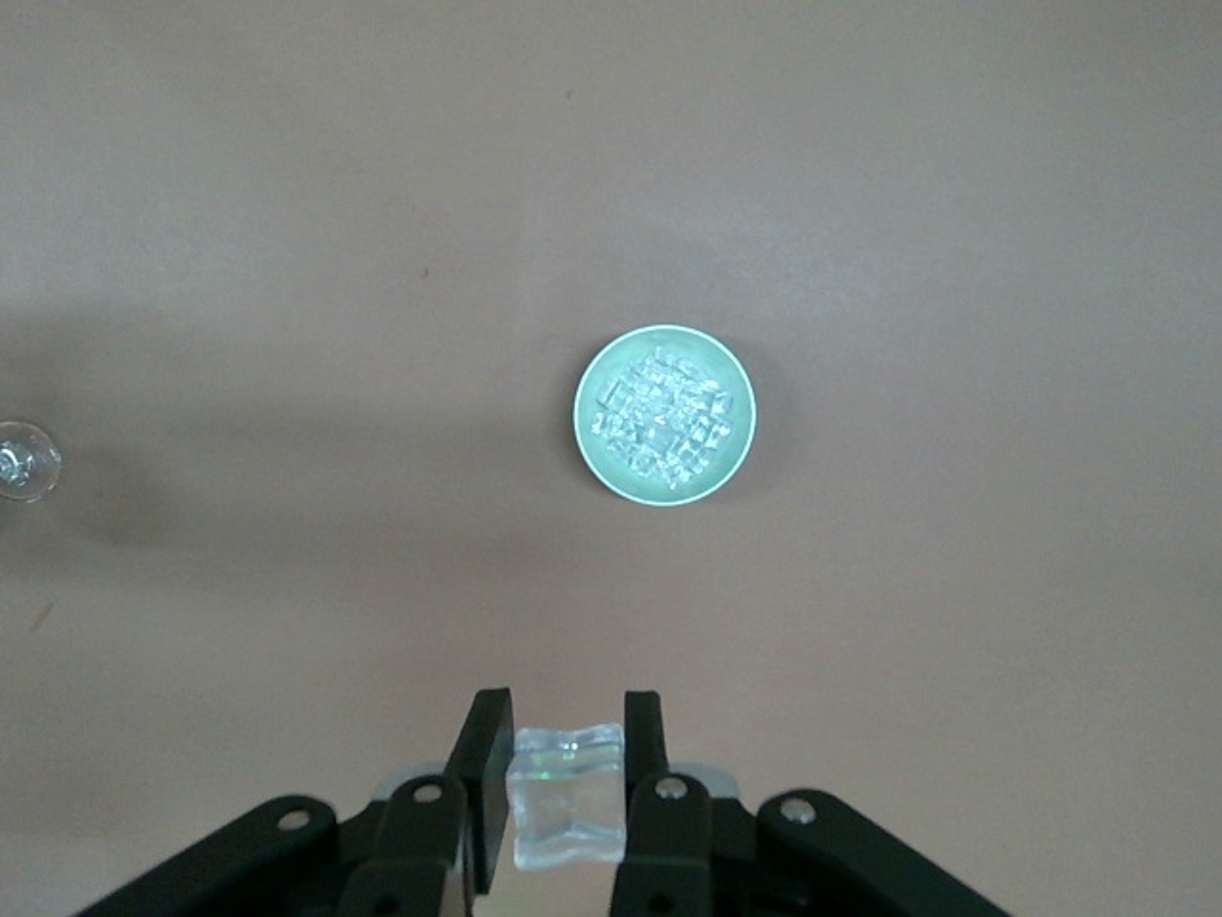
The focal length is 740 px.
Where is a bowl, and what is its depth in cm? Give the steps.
Pixel: (667, 413)
Edge pixels: (573, 416), (757, 416)
Span in the image = 757 - 573 = 184 px
True span: about 14.0 cm
Depth = focal length * true span / span in the image = 740 * 14.0 / 184 = 56.3 cm
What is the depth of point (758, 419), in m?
0.60
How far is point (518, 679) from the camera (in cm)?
64.6
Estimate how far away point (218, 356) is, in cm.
60.2
